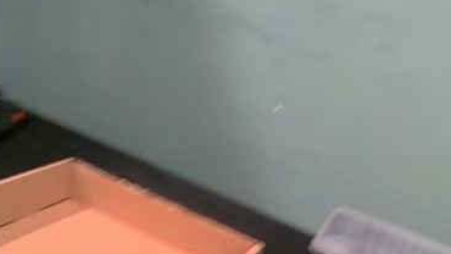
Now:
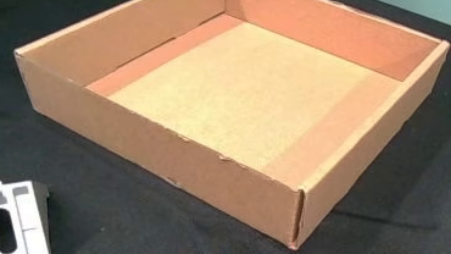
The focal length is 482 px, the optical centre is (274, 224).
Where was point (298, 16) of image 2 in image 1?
[135, 209]
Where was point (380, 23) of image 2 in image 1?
[205, 224]
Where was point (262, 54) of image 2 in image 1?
[97, 242]
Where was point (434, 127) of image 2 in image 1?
out of view
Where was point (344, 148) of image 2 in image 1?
out of view
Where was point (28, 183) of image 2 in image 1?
out of view
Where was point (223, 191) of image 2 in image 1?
out of view
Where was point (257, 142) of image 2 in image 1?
out of view
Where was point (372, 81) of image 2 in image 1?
out of view
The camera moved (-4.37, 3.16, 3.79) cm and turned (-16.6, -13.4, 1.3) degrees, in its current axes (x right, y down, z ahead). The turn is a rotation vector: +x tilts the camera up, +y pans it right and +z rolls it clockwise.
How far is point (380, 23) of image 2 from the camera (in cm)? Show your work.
In image 1: (205, 224)
Lens distortion: small
Corrected for the turn = (205, 224) rotated by (16.6, 13.4, -1.3) degrees = (317, 80)
Shift in x = 317 − 380 = -63 px
Pixels from centre = 317 − 274 = 43 px
Depth = (focal length × move right − pixels from centre × move ahead) / shift = (482 × (-4.37) − 43 × 3.79) / (-63) = (-2106.34 − 162.97) / (-63) = -2269.31 / (-63) = 36.0 cm
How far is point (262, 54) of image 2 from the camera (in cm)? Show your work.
In image 1: (97, 242)
Lens distortion: small
Corrected for the turn = (97, 242) rotated by (16.6, 13.4, -1.3) degrees = (213, 105)
Shift in y = 105 − 54 = 51 px
Pixels from centre = 105 − 224 = -119 px
Depth = (focal length × move down − pixels from centre × move ahead) / shift = (482 × 3.16 − (-119) × 3.79) / 51 = (1523.12 − (-451.01)) / 51 = 1974.13 / 51 = 38.7 cm
